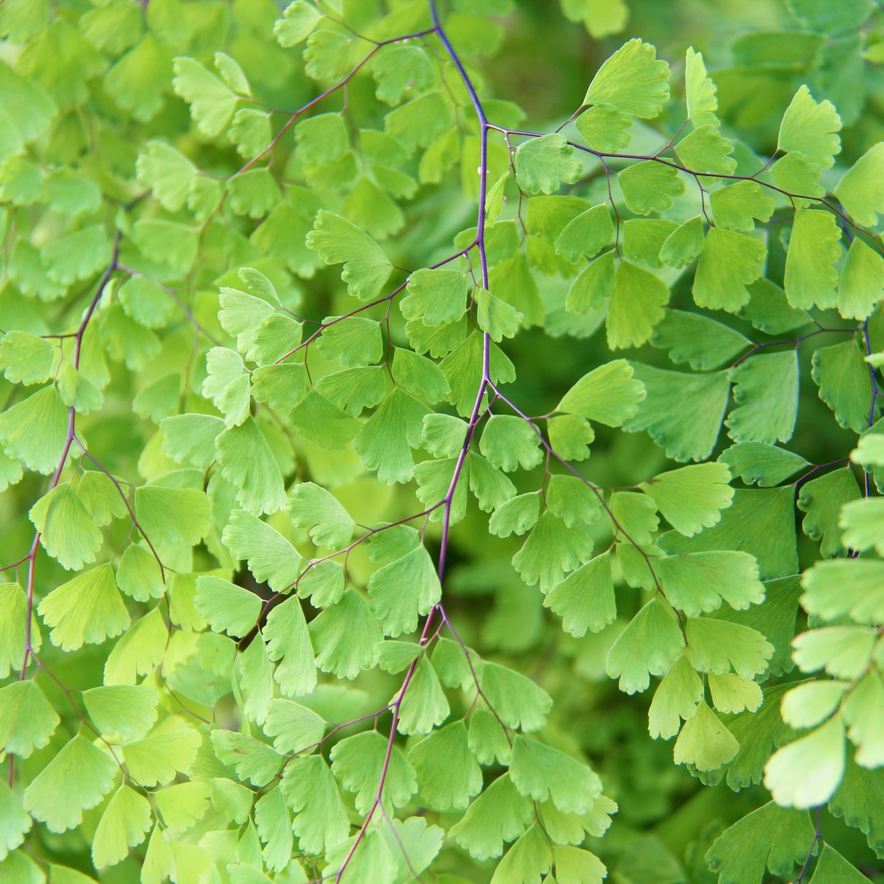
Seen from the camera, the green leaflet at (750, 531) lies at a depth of 13.8 centimetres.
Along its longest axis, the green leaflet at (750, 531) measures 1.9 centimetres.
